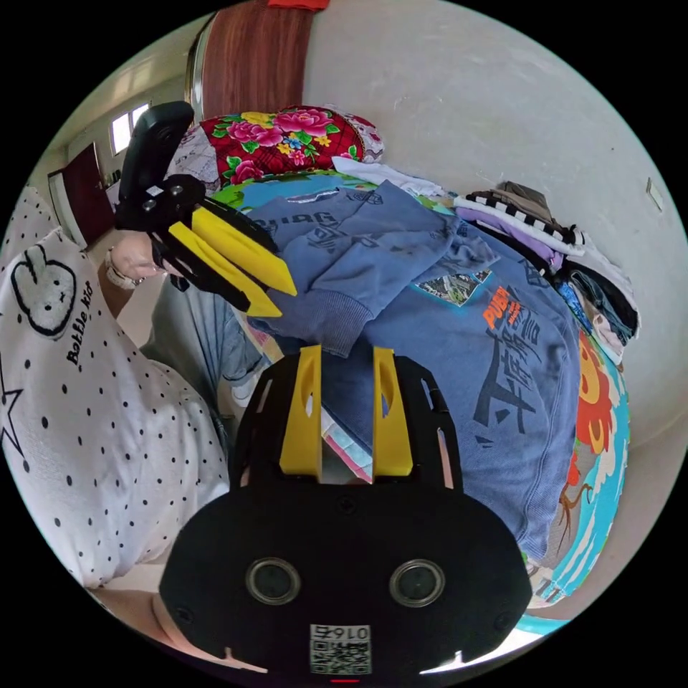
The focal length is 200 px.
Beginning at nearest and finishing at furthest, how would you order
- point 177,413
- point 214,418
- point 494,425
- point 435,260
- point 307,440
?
point 307,440, point 494,425, point 177,413, point 435,260, point 214,418

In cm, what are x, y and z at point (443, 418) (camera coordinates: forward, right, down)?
(7.4, 4.0, 2.8)

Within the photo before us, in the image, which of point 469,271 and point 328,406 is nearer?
point 328,406

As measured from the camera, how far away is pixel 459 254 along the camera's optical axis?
0.945ft

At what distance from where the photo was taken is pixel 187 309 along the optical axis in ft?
1.07

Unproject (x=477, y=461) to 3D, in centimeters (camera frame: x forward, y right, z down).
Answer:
(13.2, 10.9, 9.3)

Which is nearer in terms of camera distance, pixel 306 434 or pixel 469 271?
pixel 306 434

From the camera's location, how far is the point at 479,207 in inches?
15.86

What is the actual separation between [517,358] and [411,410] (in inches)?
8.13

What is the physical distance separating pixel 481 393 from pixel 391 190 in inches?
19.30

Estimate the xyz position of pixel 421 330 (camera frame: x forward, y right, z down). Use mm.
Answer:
(194, 76, -20)

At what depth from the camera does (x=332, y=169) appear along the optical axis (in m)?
0.59

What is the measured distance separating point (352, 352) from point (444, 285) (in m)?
0.16

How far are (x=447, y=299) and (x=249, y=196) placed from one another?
53.8cm

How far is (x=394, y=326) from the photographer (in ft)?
0.64

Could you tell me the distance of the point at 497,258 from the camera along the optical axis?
0.921ft

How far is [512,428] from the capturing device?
144 mm

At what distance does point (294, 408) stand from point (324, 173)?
2.641 feet

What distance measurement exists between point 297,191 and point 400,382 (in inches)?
22.27

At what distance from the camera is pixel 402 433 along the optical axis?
70mm

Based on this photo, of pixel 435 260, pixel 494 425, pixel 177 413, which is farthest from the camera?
pixel 435 260

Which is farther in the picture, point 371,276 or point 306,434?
point 371,276

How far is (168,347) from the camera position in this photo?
0.29m
